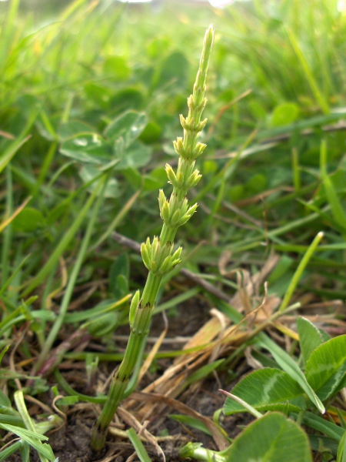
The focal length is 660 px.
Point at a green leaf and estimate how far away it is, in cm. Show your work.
Pixel: (271, 442)
Edges: (231, 445), (307, 439)
Size in pixels = √((307 − 231)² + (445 − 439)²) = 76 px
Physical size ≈ 1.9 cm
Depth = focal length × physical size / size in pixels = 660 × 1.9 / 76 = 16.5 cm
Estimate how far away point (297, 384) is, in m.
0.202
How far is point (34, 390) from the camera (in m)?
0.217
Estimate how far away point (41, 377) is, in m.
0.224
